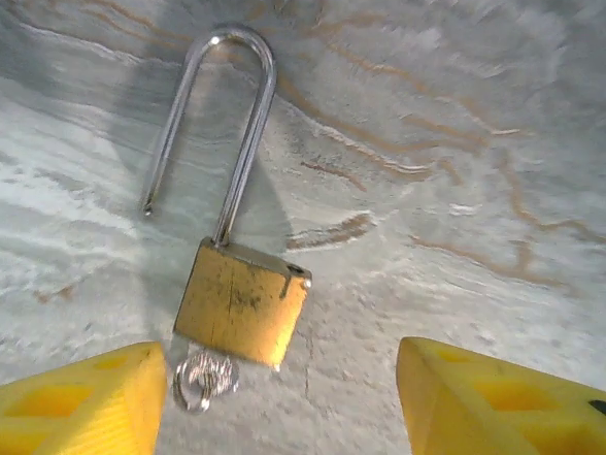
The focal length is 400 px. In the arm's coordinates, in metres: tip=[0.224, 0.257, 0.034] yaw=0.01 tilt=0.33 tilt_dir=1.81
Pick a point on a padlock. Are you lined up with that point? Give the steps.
Padlock: pixel (242, 303)
Spot straight below the gripper: (283, 348)
Offset right in the image ~ -0.010 m
Offset up in the image ~ 0.011 m
Image right, in the arm's axes = (cos(yaw), sin(yaw)) = (cos(0.01), sin(0.01)) = (1.000, 0.010)
Image up, in the arm's axes = (-sin(yaw), cos(yaw)) = (-0.010, 1.000)
Move = offset right * image right + offset up * image up = -0.010 * (1.000, 0.010) + 0.011 * (-0.010, 1.000) = (-0.010, 0.011) m
Target = tip + move = (0.224, 0.257) + (-0.010, 0.011) = (0.214, 0.268) m
Distance to move = sqrt((-0.010)**2 + 0.011**2) = 0.015 m
Lined up (within 0.02 m)? 0.015 < 0.02, so yes
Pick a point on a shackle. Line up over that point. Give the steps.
Shackle: pixel (237, 32)
Spot straight below the gripper: (283, 348)
Offset right in the image ~ -0.011 m
Offset up in the image ~ 0.078 m
Image right, in the arm's axes = (cos(yaw), sin(yaw)) = (cos(0.01), sin(0.01)) = (1.000, 0.010)
Image up, in the arm's axes = (-sin(yaw), cos(yaw)) = (-0.010, 1.000)
Move = offset right * image right + offset up * image up = -0.011 * (1.000, 0.010) + 0.078 * (-0.010, 1.000) = (-0.012, 0.078) m
Target = tip + move = (0.224, 0.257) + (-0.012, 0.078) = (0.212, 0.335) m
Distance to move = sqrt((-0.012)**2 + 0.078**2) = 0.079 m
Lined up before moving (within 0.02 m)? 0.079 >= 0.02, so no
